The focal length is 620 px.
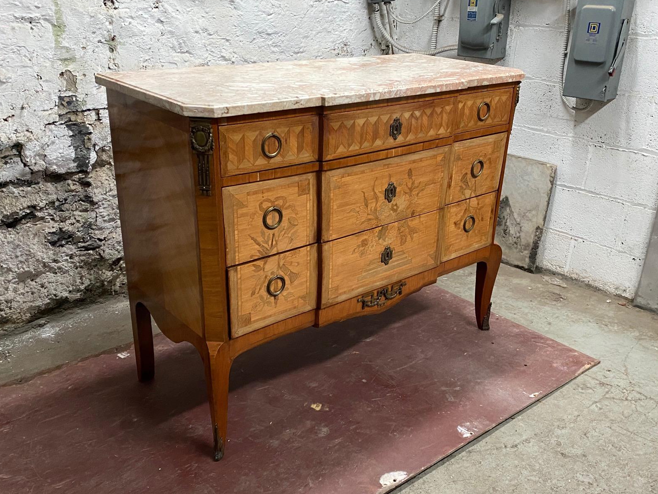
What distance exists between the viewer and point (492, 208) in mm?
2306

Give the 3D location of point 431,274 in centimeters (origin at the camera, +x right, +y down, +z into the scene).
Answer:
(36, 10, 217)

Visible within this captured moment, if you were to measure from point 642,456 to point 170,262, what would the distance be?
1.52 m

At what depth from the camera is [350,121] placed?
1.70 metres

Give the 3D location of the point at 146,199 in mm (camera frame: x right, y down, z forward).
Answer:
(-515, -133, 1777)

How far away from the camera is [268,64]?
7.00 feet

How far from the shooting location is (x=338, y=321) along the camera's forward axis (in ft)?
6.41

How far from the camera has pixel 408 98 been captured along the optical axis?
5.96 ft

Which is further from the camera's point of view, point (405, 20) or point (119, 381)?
point (405, 20)

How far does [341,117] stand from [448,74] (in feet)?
1.74

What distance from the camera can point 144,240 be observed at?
6.07 feet

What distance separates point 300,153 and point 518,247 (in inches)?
72.8

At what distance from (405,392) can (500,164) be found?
0.89m

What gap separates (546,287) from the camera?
296 cm

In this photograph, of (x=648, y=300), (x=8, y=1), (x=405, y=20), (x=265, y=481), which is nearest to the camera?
(x=265, y=481)

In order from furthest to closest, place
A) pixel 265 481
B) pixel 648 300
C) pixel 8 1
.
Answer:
1. pixel 648 300
2. pixel 8 1
3. pixel 265 481

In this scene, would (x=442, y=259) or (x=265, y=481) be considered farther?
(x=442, y=259)

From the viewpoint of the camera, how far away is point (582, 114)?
2.81 meters

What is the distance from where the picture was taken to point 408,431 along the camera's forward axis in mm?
1914

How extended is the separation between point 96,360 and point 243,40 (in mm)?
1505

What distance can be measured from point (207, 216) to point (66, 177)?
1186 mm

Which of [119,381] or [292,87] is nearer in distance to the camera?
[292,87]

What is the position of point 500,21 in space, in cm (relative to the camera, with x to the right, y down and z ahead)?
(80, -105, 291)
